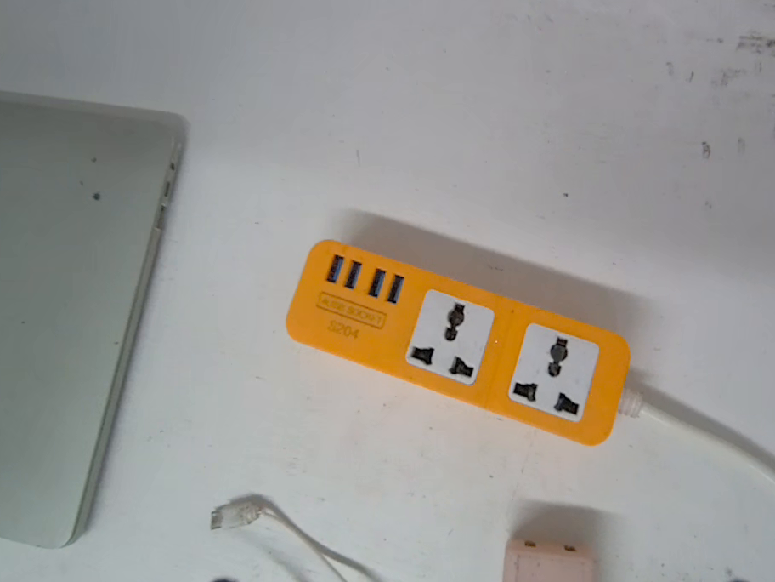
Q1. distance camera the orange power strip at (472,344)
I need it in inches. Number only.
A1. 10.3

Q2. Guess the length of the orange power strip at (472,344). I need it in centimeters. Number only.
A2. 15.6

